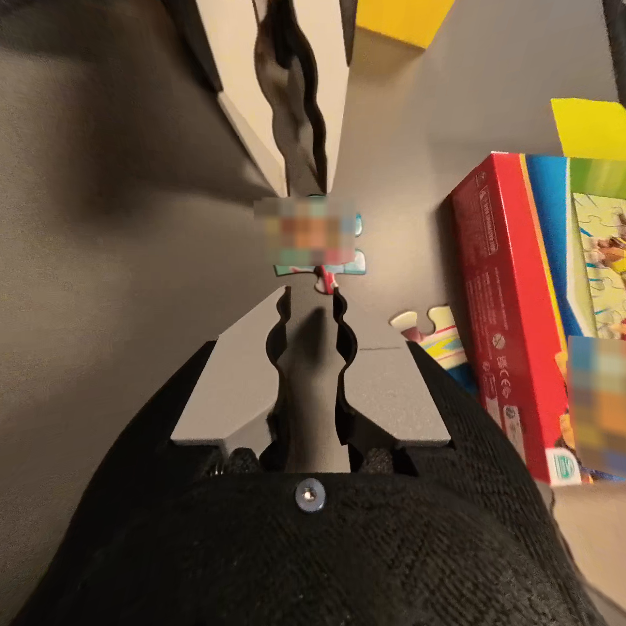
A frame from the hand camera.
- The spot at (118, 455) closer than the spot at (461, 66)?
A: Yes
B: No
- A
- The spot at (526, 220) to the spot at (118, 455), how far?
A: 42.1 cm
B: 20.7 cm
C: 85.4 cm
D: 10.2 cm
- B
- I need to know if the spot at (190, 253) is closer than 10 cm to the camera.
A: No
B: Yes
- A
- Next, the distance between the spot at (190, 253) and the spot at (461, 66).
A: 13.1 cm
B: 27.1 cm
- B
